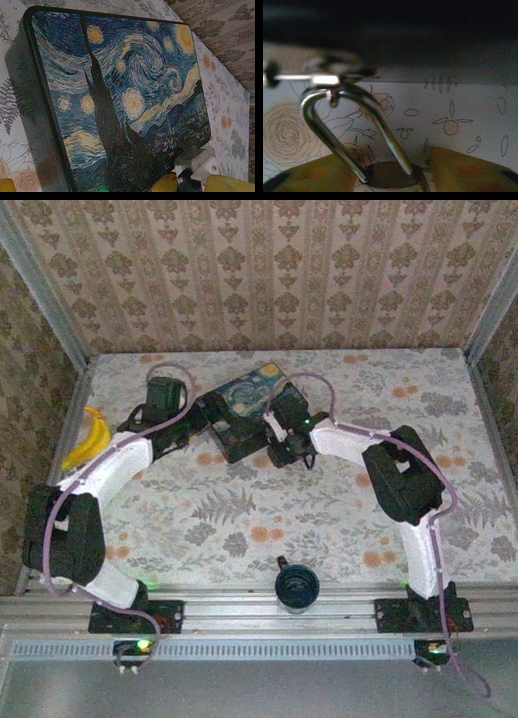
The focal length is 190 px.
the box at (x=119, y=97) offset from fingertips along pointing direction: 4.0 inches
the box at (x=119, y=97) lateral offset relative to the gripper: 0.4 inches right
vertical aim offset for the box at (x=119, y=97), gripper frame: 0.4 inches up
